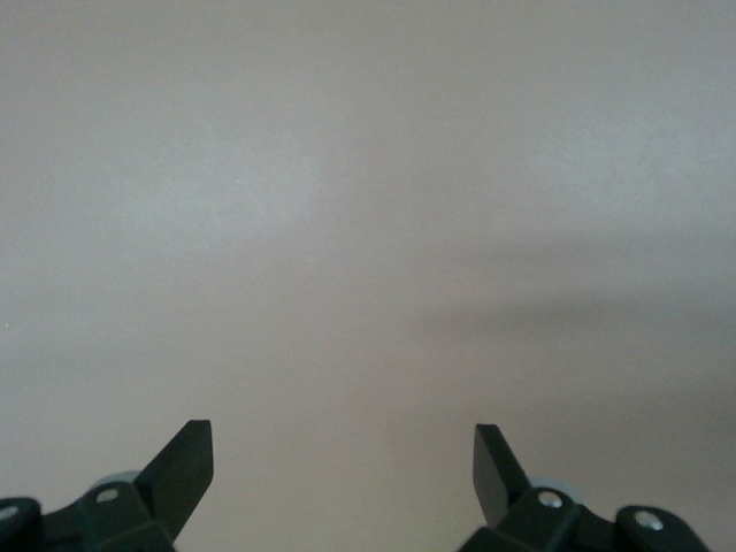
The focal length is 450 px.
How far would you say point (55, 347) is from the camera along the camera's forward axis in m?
0.611

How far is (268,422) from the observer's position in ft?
2.025

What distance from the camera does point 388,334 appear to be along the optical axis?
59.5 cm

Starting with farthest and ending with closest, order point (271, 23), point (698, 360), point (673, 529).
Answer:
point (698, 360)
point (271, 23)
point (673, 529)

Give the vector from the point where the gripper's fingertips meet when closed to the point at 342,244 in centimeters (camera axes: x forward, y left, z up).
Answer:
(41.6, 2.8, 11.0)

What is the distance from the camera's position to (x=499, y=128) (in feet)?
1.820

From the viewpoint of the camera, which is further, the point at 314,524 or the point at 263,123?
the point at 314,524

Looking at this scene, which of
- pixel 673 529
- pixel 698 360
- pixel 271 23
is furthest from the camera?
pixel 698 360

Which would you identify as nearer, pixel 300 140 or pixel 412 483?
pixel 300 140

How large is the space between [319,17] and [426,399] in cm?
50.8

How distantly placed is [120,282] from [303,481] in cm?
37.2

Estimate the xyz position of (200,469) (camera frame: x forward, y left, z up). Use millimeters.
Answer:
(143, 55, -61)

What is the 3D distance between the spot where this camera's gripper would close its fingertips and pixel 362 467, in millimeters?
499

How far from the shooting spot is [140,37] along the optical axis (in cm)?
55.2

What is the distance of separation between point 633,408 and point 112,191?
0.753 meters

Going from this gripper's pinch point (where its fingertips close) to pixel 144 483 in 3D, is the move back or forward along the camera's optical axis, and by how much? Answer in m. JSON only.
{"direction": "back", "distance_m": 0.049}

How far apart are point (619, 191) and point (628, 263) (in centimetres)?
9.4

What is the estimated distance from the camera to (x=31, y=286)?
600 mm

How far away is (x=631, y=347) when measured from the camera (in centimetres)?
58.8

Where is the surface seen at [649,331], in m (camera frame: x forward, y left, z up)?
(0.585, -0.367, -0.067)

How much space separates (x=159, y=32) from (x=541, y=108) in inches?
19.07

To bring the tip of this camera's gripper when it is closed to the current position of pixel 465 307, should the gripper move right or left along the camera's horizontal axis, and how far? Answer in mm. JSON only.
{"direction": "right", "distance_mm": 133}

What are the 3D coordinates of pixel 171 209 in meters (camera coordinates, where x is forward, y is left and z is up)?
(0.581, 0.261, 0.093)

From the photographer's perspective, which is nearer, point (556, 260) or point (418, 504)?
point (556, 260)

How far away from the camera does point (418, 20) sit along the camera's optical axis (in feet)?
1.769

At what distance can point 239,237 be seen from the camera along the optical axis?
1.913 feet

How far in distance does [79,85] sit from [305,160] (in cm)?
30.2
